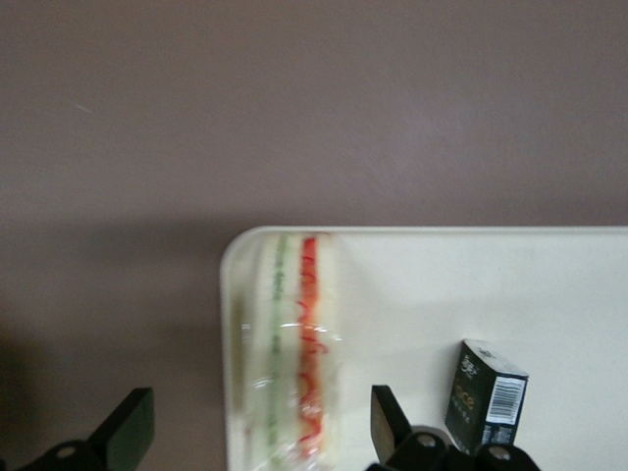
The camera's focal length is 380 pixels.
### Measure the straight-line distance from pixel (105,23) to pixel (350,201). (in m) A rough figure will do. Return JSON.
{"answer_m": 0.21}

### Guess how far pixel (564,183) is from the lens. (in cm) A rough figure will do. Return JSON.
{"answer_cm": 28}

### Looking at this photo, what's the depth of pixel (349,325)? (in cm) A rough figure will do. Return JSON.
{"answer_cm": 29}

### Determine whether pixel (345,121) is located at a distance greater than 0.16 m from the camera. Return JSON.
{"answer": true}

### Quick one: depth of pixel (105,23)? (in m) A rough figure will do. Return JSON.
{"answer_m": 0.26}

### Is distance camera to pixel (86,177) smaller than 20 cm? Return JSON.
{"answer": false}

